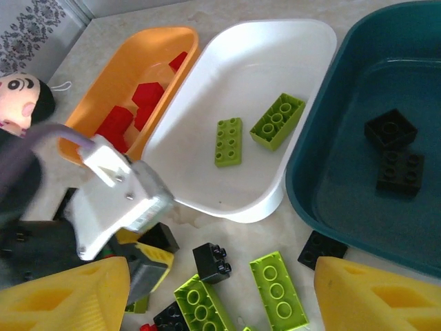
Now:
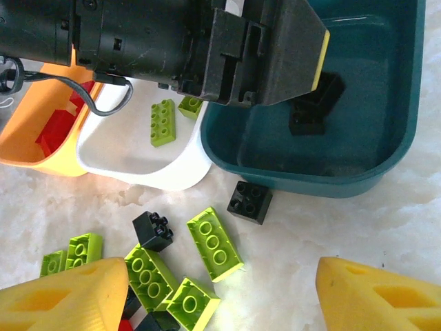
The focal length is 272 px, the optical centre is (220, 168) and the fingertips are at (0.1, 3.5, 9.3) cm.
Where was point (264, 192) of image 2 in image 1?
[344, 251]
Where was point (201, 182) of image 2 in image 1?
[267, 218]
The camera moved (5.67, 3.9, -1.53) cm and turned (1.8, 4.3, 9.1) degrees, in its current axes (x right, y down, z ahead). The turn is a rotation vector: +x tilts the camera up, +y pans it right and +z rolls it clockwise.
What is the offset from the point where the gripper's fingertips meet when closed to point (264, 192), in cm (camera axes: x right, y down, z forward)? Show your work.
In image 1: (344, 251)
Lens distortion: small
Without the rotation = (344, 251) rotated by (-1.8, -4.3, -9.1) degrees = (333, 239)
Disparity in x = 333 - 264 = 69 px
Pixels from centre = 333 - 220 = 113 px
Depth = (focal length * move right - pixels from centre * move ahead) / disparity = (272 * 5.67 - 113 * (-1.53)) / 69 = (1542.24 - (-172.89)) / 69 = 1715.13 / 69 = 24.9 cm
Right of the camera = (x - centre x) * depth / focal length = (264 - 220) * 24.9 / 272 = 4.0 cm
Down from the camera = (y - centre y) * depth / focal length = (192 - 168) * 24.9 / 272 = 2.2 cm
Offset = (right, down, depth) - fingertips = (4.0, 2.2, 24.9) - (0.1, 3.5, 9.3) = (3.9, -1.3, 15.6) cm
Is that point where the fingertips would close? no
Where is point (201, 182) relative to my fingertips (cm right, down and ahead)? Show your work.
In image 1: (267, 218)
Lens distortion: small
Without the rotation = (267, 218) rotated by (-1.8, -4.3, -9.1) degrees = (254, 220)
Disparity in x = 254 - 201 = 53 px
Pixels from centre = 254 - 220 = 34 px
Depth = (focal length * move right - pixels from centre * move ahead) / disparity = (272 * 5.67 - 34 * (-1.53)) / 53 = (1542.24 - (-52.02)) / 53 = 1594.26 / 53 = 30.1 cm
Right of the camera = (x - centre x) * depth / focal length = (201 - 220) * 30.1 / 272 = -2.1 cm
Down from the camera = (y - centre y) * depth / focal length = (182 - 168) * 30.1 / 272 = 1.5 cm
Offset = (right, down, depth) - fingertips = (-2.1, 1.5, 30.1) - (0.1, 3.5, 9.3) = (-2.2, -2.0, 20.8) cm
Is that point where the fingertips would close? no
